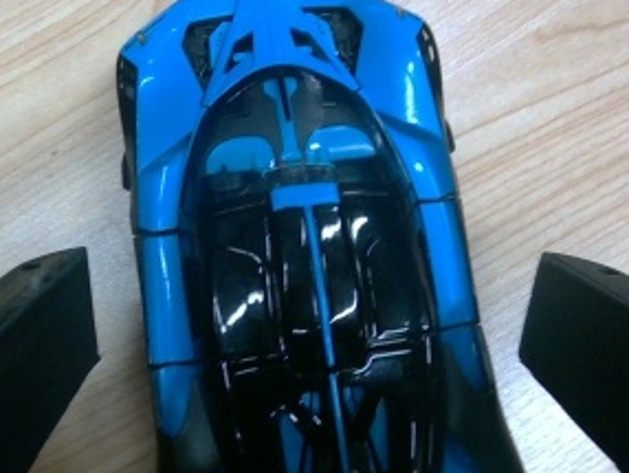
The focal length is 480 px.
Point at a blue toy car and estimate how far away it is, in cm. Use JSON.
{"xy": [330, 419], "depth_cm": 7.3}
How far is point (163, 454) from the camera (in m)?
0.076
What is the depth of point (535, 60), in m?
0.123
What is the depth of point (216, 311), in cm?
7.8
